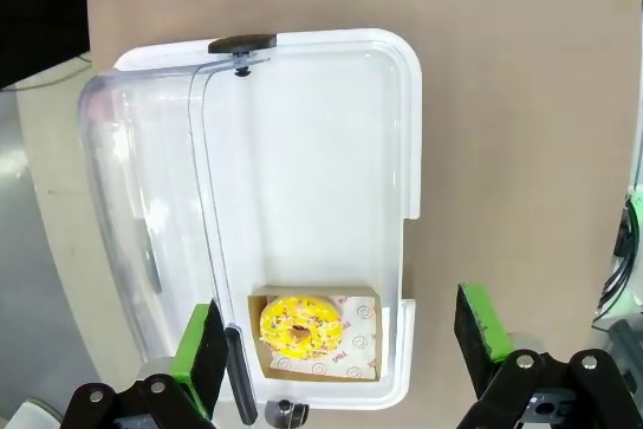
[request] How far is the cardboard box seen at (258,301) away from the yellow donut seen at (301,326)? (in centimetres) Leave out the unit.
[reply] 5.6
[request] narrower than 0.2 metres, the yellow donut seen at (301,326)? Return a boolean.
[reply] true
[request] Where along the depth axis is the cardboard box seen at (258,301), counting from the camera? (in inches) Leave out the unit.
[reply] 17.8
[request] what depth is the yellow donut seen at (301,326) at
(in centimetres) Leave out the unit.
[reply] 45.5
